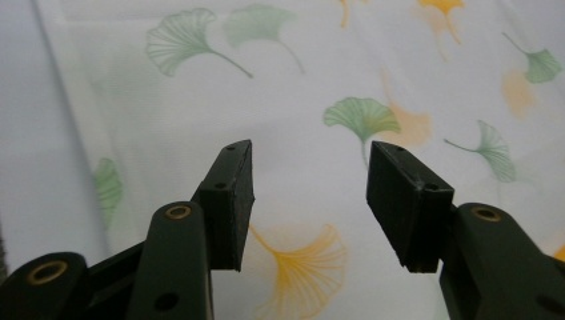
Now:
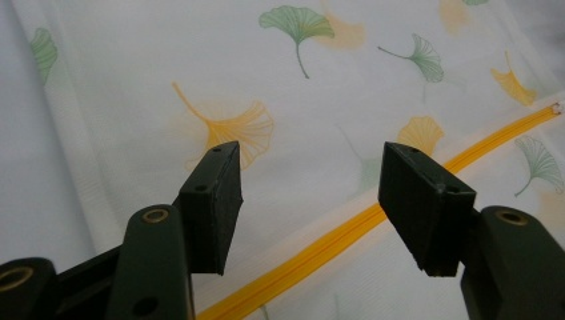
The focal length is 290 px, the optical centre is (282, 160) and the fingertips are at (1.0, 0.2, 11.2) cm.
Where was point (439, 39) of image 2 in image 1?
[503, 124]
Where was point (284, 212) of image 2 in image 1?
out of view
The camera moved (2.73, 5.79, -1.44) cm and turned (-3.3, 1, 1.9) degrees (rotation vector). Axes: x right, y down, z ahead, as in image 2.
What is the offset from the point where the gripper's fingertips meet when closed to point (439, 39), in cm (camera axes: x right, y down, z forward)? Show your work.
In image 1: (503, 124)
Lens distortion: small
With the camera's turn undone = (503, 124) rotated by (3.3, -1, -1.9) degrees = (496, 100)
Shift in y = 100 - 39 = 61 px
Pixels from centre = 100 - 160 = -60 px
Depth = (focal length * move down - pixels from centre * move ahead) / shift = (290 * 5.79 - (-60) * (-1.44)) / 61 = (1679.1 - 86.4) / 61 = 1592.7 / 61 = 26.1 cm
Right of the camera = (x - centre x) * depth / focal length = (439 - 282) * 26.1 / 290 = 14.1 cm
Down from the camera = (y - centre y) * depth / focal length = (39 - 160) * 26.1 / 290 = -10.9 cm
From the fingertips = (right, down, depth) - fingertips = (14.1, -10.9, 26.1) - (1.0, 0.2, 11.2) = (13.1, -11.1, 14.9) cm
If I closed now, would that point be between the fingertips? no
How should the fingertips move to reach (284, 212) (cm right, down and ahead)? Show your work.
In image 1: out of view, so can't triangulate
Depth by eye ≈ 16.8 cm
Right of the camera = (x - centre x) * depth / focal length = (284 - 282) * 16.8 / 290 = 0.1 cm
Down from the camera = (y - centre y) * depth / focal length = (212 - 160) * 16.8 / 290 = 3.0 cm
From the fingertips = (right, down, depth) - fingertips = (0.1, 3.0, 16.8) - (1.0, 0.2, 11.2) = (-0.9, 2.8, 5.6) cm
If I closed now, would that point be between the fingertips? no
